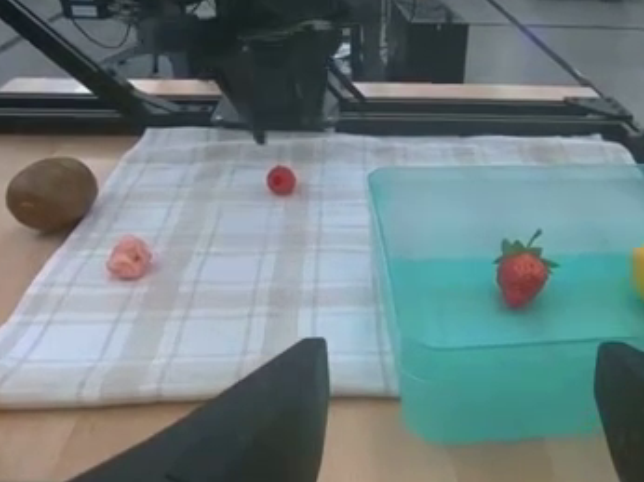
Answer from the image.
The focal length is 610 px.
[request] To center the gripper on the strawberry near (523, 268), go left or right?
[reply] The answer is right.
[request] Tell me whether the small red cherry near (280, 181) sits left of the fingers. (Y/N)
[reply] Y
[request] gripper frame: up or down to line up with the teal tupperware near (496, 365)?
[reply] The gripper should go down.
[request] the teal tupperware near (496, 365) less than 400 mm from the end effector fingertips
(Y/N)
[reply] Y
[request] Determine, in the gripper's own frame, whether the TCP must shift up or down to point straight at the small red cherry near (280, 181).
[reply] Move down.
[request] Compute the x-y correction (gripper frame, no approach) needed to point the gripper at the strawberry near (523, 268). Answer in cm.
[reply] Move 6.7 cm right and 7.1 cm down.
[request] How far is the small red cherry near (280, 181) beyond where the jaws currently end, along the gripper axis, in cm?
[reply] The small red cherry near (280, 181): 40.7 cm.
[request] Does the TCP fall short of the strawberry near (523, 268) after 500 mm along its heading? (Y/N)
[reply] N
